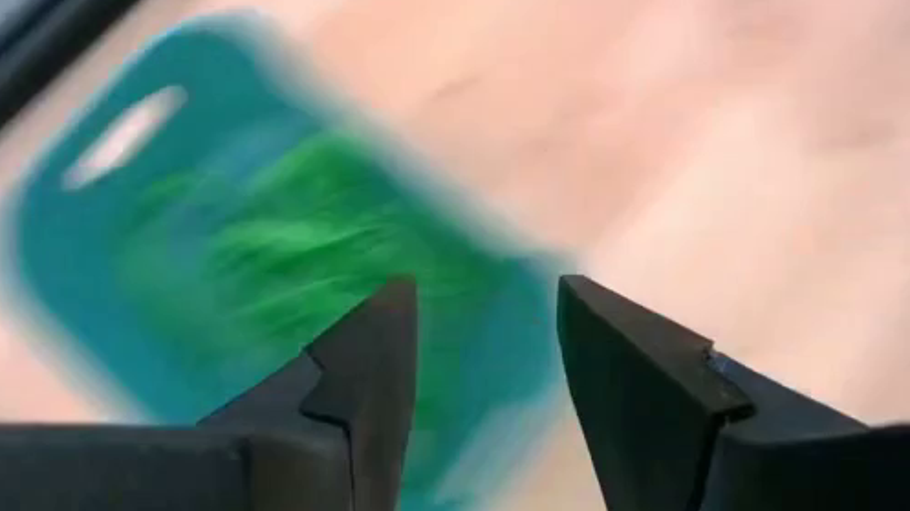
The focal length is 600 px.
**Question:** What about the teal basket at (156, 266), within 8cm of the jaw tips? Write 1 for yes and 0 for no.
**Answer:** 0

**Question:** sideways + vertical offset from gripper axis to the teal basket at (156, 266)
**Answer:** left 11.0cm, down 3.6cm

